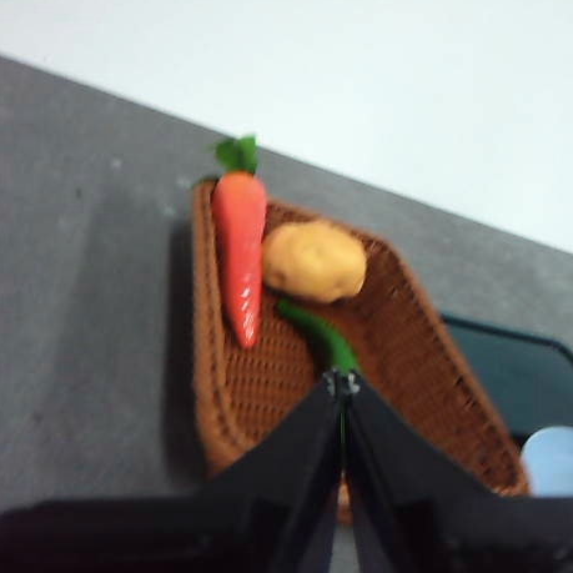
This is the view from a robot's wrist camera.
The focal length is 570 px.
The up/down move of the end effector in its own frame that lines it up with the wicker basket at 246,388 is 11.7 centimeters down.
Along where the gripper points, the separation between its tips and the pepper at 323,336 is 24.6 centimeters.
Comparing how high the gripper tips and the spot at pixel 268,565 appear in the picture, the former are higher.
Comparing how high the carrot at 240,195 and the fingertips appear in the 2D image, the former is higher.
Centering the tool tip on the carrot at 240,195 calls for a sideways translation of 7.7 centimeters to the left.
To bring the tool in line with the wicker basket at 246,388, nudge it left.
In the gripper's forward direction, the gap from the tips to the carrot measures 30.4 centimeters.
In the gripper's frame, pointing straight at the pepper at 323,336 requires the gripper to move down.
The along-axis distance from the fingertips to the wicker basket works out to 18.8 centimeters.
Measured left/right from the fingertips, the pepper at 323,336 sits 1.3 centimeters to the left.
